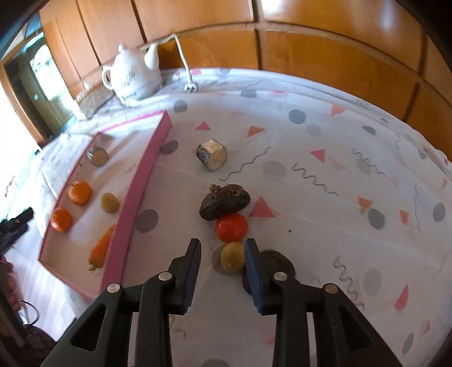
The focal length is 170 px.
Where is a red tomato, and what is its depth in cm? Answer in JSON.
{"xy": [231, 227], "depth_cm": 16.0}
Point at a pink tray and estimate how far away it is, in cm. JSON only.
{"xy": [141, 181], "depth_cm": 20.5}
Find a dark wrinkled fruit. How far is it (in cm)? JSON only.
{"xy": [225, 198], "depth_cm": 16.3}
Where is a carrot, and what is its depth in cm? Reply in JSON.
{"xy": [100, 248], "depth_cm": 16.0}
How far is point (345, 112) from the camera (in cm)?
21.6
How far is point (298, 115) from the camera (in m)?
0.26
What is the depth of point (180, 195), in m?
0.21
